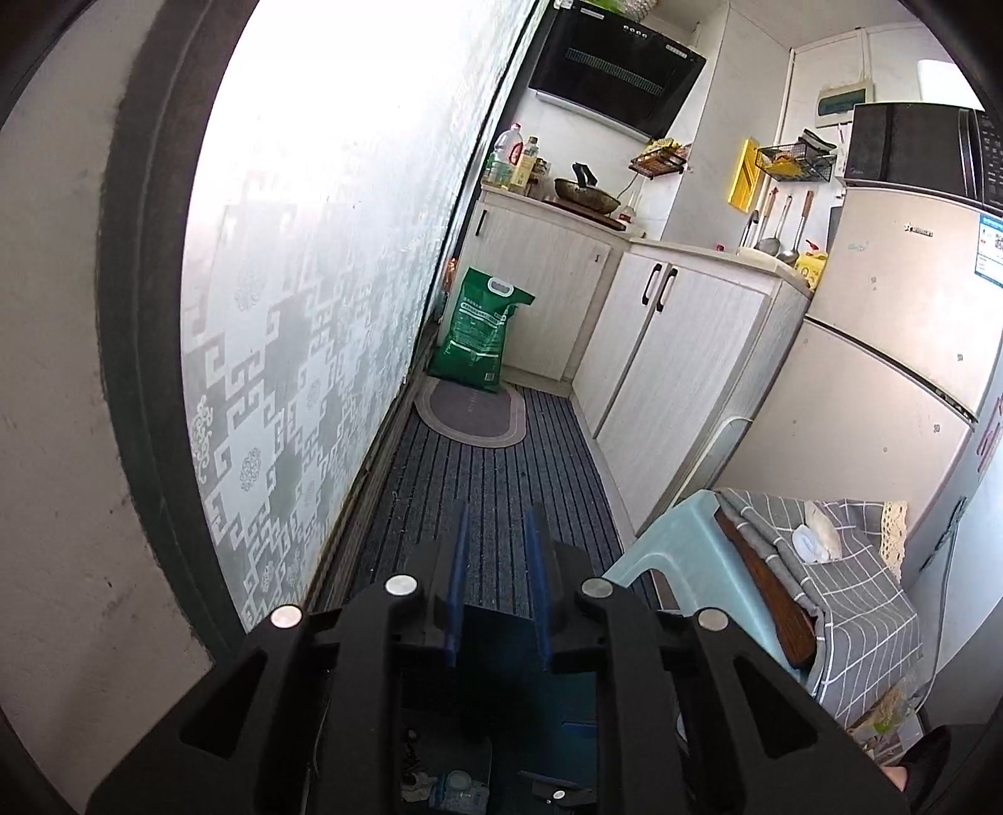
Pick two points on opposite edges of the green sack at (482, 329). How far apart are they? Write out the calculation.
Actual size ≈ 40.7 cm
Edges: (462, 383), (502, 281)
Apparent size = √((502 - 462)² + (383 - 281)²) = 110 px
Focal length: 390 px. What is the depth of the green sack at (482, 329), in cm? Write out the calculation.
Depth = focal length × actual size / apparent size = 390 × 40.7 / 110 = 144.3 cm
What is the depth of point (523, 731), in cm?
35.3
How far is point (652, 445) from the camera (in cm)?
85.9
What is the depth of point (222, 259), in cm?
11.8
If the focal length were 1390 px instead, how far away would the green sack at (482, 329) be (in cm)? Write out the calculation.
Depth = focal length × actual size / apparent size = 1390 × 40.7 / 110 = 514.3 cm
